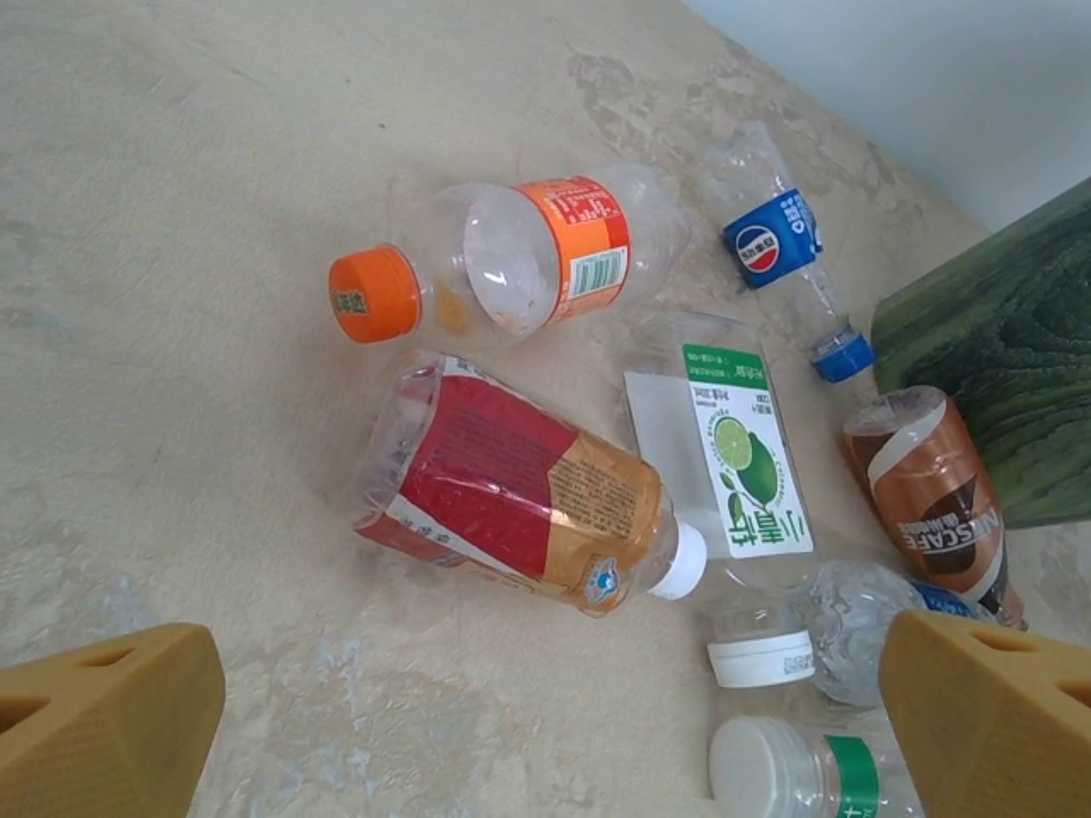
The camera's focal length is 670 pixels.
<question>Scanning the picture right to left like Arabic text, which would you reach first, the lime-label bottle at 725,435 or the orange-labelled bottle at 512,256?</question>
<answer>the lime-label bottle</answer>
<question>For someone opposite the camera, to bring the lime-label bottle at 725,435 closer to the brown bottle at 929,503, should I say move it to your right or left?</question>
<answer>left</answer>
<question>Would you need to add to the brown bottle at 929,503's x-coordinate to reach the centre's x?</question>
<answer>no</answer>
<question>A shout from the camera bounces off each object. Which of the brown bottle at 929,503 or the red-labelled bottle at 512,486 sends its echo back slower?</question>
<answer>the brown bottle</answer>
